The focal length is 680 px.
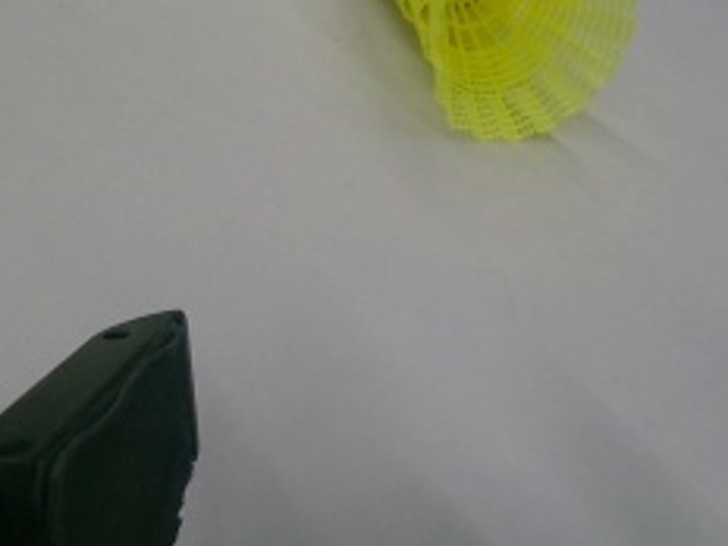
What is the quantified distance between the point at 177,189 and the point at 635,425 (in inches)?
4.66

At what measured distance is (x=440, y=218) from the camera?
0.588 ft

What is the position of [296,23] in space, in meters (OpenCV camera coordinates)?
(-0.022, -0.083, 0.232)

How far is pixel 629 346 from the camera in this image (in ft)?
0.53

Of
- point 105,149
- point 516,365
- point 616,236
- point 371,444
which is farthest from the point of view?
point 616,236

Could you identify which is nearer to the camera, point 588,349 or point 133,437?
point 133,437

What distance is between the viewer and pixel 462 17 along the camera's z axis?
23.3 centimetres

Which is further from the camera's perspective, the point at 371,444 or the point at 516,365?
the point at 516,365

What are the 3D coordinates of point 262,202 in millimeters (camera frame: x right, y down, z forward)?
(-24, -17, 169)

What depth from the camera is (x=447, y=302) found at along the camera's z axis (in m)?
0.16

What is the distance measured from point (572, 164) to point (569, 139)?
0.56 inches

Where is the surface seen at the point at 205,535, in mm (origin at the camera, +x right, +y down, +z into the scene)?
(-26, 43, 112)

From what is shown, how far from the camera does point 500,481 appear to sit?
0.13 metres

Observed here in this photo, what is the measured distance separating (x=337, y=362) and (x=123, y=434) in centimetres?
7.1

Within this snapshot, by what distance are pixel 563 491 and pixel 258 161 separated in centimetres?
10.9

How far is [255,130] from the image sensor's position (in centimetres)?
18.8

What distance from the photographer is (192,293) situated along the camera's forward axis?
0.478 ft

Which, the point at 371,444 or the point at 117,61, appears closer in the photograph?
the point at 371,444

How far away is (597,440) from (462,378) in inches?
1.24

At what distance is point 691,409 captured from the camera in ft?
0.50

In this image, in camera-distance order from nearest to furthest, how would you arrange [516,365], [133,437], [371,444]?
[133,437] < [371,444] < [516,365]

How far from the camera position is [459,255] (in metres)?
0.17

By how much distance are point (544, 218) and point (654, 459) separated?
7.5 cm
